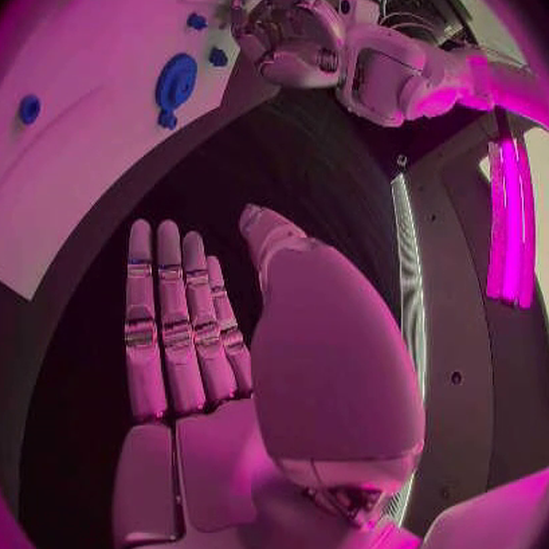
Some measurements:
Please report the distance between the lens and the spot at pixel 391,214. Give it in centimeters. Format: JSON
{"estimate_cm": 183.8}
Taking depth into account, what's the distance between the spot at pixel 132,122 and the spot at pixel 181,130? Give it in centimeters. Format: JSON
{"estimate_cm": 15.2}
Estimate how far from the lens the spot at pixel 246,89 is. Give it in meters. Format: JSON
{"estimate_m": 0.377}
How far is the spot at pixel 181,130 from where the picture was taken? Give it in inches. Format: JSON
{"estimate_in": 10.5}
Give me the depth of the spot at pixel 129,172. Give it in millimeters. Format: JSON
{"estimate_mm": 201}
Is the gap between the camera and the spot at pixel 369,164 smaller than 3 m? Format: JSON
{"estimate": true}
